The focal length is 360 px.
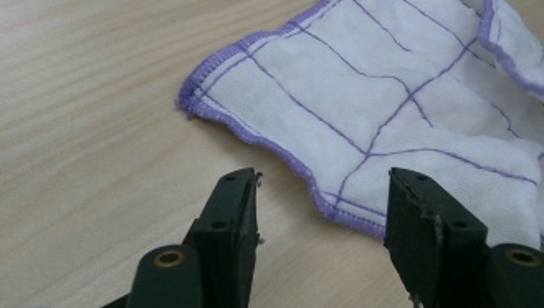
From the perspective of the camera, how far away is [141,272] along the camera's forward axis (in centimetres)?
6.6

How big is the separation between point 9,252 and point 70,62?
89mm

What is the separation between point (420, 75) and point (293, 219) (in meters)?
0.126

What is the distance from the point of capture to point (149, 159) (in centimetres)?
15.4

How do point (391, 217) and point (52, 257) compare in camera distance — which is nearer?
point (391, 217)

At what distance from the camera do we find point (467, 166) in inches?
6.52

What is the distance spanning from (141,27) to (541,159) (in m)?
0.222

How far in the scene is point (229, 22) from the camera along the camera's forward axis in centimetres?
20.5

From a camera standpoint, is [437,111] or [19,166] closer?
[19,166]

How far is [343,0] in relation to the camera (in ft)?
0.771

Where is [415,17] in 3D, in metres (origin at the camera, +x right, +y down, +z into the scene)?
(0.098, -0.092, 0.241)

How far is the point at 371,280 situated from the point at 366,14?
6.65 inches

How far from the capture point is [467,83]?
8.52 inches

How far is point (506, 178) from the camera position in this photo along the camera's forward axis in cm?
15.9

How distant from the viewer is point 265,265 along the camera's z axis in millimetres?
139

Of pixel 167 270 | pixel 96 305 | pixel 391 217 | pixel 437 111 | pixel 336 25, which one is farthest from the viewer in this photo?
pixel 336 25

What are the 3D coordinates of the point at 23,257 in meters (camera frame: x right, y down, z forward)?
(-0.085, 0.036, 0.127)

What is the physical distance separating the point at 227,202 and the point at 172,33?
0.450 ft

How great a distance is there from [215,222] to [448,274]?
0.161ft

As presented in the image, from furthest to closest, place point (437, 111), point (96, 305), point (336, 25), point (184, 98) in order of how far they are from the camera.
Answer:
1. point (336, 25)
2. point (437, 111)
3. point (184, 98)
4. point (96, 305)

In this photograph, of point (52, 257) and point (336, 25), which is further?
point (336, 25)

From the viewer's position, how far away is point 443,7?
253 millimetres

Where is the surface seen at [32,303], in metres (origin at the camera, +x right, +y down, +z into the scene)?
(-0.078, 0.049, 0.120)
